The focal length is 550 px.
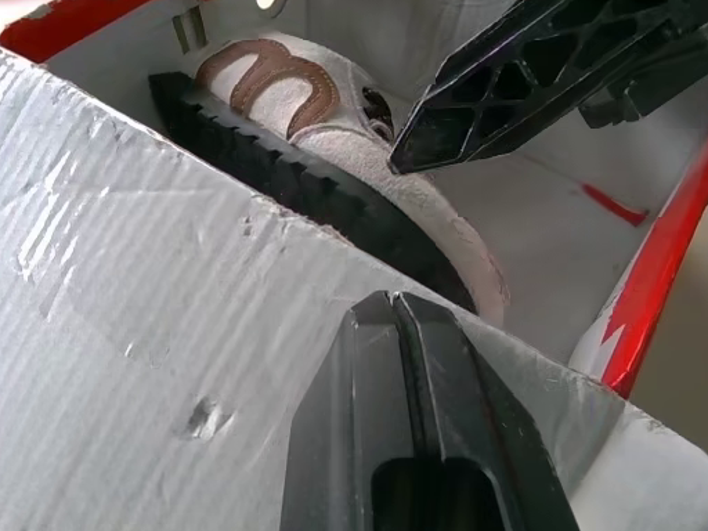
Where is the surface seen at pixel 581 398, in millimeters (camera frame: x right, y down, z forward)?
(30, 18, 72)

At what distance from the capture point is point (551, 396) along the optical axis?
7.1 cm

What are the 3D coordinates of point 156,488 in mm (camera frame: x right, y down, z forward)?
(-33, 37, 89)

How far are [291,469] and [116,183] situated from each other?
0.197 feet

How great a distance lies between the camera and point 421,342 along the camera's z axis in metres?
0.082

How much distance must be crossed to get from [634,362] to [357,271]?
44 mm

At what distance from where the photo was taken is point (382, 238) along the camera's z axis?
0.387 ft

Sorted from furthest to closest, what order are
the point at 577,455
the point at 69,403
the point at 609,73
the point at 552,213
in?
the point at 552,213, the point at 609,73, the point at 69,403, the point at 577,455

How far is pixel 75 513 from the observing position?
9.1 cm

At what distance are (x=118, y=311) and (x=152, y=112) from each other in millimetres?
82

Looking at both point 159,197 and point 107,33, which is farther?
point 107,33

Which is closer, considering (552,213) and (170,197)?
(170,197)

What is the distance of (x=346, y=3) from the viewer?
0.189 metres

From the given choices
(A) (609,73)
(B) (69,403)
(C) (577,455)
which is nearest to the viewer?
(C) (577,455)

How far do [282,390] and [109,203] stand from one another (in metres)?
0.048

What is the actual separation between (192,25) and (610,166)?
0.432ft

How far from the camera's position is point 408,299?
0.089 meters

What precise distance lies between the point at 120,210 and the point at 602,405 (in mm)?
84

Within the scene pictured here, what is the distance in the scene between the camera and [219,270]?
0.093 m

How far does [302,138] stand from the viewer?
0.132 meters

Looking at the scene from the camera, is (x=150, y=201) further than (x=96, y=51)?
No

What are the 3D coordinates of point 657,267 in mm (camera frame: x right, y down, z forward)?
(54, 0, 98)

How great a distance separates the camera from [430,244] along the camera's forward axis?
0.389 feet
